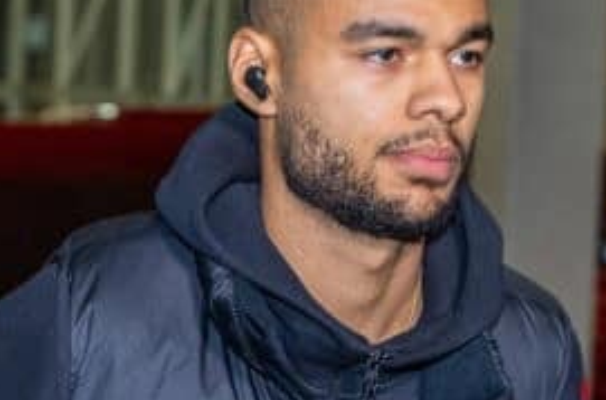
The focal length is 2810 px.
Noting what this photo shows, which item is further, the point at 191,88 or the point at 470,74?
the point at 191,88

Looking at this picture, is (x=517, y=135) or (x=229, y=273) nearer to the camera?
(x=229, y=273)

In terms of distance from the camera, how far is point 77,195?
16.3 ft

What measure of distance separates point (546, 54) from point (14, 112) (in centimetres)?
94

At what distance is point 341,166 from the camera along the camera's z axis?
248 cm

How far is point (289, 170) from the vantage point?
8.30ft

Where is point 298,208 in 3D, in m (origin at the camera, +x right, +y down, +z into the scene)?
(0.00, 0.01, 2.55)

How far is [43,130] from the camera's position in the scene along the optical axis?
4995 mm

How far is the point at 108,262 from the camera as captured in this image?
2.53 meters

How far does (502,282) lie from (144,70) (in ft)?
8.16

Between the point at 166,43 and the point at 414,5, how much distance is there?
2704 millimetres

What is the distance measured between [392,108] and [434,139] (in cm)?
5

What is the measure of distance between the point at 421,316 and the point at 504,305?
12cm

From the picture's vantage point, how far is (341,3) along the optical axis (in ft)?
8.07

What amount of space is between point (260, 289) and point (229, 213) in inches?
3.7

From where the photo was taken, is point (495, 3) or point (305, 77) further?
point (495, 3)

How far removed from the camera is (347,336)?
2.48 meters

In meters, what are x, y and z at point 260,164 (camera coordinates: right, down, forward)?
(-0.04, -0.03, 2.63)

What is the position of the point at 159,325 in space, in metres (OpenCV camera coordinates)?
(-0.13, 0.11, 2.51)

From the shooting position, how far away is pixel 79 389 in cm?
247

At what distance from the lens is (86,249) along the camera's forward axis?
2541mm
